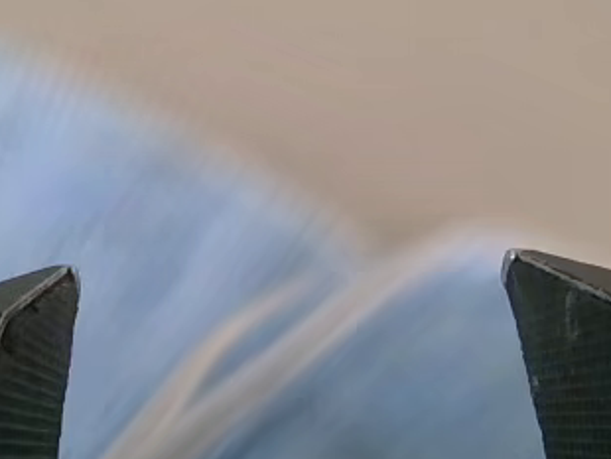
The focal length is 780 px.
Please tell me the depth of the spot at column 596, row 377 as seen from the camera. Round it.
roughly 3 in
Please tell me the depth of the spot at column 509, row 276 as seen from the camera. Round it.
roughly 4 in
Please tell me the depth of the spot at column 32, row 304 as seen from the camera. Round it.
roughly 3 in
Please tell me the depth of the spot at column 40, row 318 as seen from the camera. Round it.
roughly 3 in
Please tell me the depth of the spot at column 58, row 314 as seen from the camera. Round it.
roughly 4 in
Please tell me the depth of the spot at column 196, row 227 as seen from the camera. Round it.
roughly 9 in
